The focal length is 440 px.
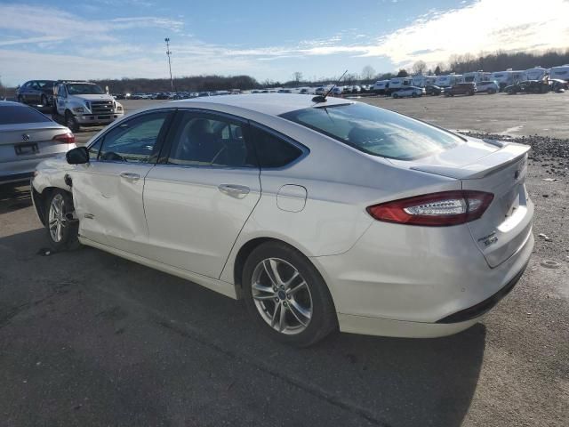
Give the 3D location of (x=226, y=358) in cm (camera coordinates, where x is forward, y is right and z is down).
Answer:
(291, -39, 97)

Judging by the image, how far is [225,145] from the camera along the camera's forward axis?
321cm

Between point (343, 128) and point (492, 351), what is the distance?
1.77 meters

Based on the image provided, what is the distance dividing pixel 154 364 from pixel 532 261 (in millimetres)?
3452

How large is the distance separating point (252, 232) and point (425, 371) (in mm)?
1388

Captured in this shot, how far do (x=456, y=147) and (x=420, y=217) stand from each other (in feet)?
3.61

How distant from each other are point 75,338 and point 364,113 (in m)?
2.81

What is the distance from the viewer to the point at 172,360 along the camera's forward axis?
290 cm

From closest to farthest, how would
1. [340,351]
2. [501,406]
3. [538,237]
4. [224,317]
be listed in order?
[501,406]
[340,351]
[224,317]
[538,237]

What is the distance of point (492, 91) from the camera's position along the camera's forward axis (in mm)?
55438

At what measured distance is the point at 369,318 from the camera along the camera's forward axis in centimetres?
256

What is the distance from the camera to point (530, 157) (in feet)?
29.7

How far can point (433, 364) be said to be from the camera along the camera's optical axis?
108 inches

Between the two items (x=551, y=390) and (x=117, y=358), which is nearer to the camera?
(x=551, y=390)

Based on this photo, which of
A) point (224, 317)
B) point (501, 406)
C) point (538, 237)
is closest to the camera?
point (501, 406)

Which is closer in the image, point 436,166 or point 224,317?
point 436,166

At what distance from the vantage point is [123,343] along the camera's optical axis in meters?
3.11

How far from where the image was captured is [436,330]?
2.41 m

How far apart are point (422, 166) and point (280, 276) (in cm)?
115

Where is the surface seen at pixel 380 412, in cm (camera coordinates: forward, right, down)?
(238, 52, 108)

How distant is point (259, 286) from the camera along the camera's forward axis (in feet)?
10.1

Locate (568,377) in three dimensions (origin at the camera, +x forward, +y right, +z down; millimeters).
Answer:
(2570, 1673, 966)

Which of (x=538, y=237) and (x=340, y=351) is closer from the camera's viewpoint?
(x=340, y=351)
